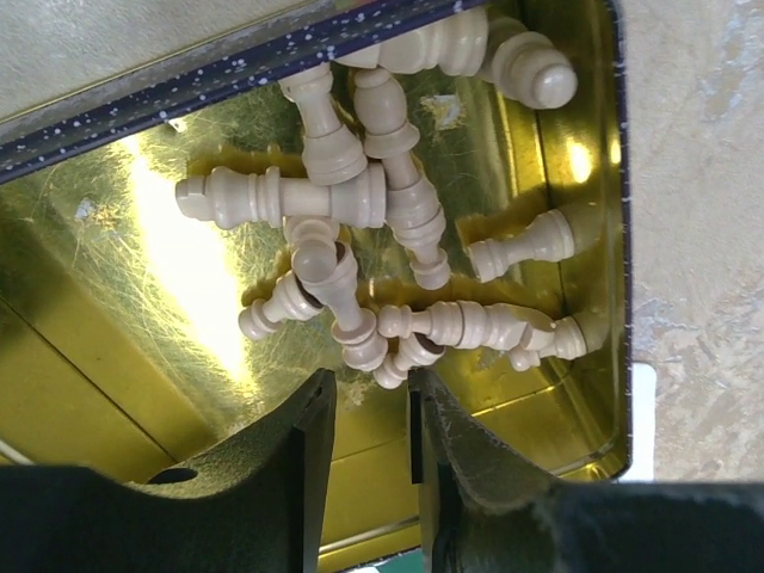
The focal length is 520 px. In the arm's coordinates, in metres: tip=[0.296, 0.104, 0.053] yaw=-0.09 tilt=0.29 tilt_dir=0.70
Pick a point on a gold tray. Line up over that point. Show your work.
Gold tray: at (75, 358)
Spot straight below the gripper: (365, 323)
Error right in the picture ≈ -0.095 m
Error up in the picture ≈ -0.012 m
Picture right, in the arm's axes = (cos(yaw), sin(yaw)) = (cos(-0.09), sin(-0.09)) = (0.996, -0.090)
Picture up, in the arm's axes = (-sin(yaw), cos(yaw)) = (0.090, 0.996)
Move = error right * picture right + error up * picture up = -0.095 * (0.996, -0.090) + (-0.012) * (0.090, 0.996) = (-0.096, -0.003) m
Target = tip + move = (0.296, 0.104) + (-0.096, -0.003) = (0.200, 0.101) m
Length of the move = sqrt((-0.096)^2 + (-0.003)^2) = 0.096 m
Lined up before moving (within 0.02 m)? 0.096 >= 0.02, so no
